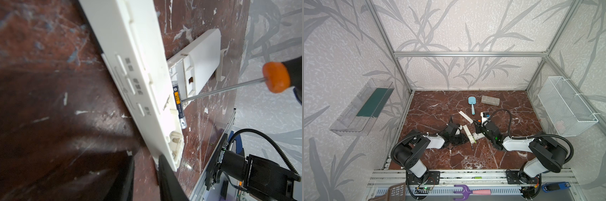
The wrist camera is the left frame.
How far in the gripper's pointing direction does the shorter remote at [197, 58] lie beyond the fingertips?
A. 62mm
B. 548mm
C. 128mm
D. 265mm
A
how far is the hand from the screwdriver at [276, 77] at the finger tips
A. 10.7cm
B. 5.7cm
A
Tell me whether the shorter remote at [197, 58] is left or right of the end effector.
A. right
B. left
A
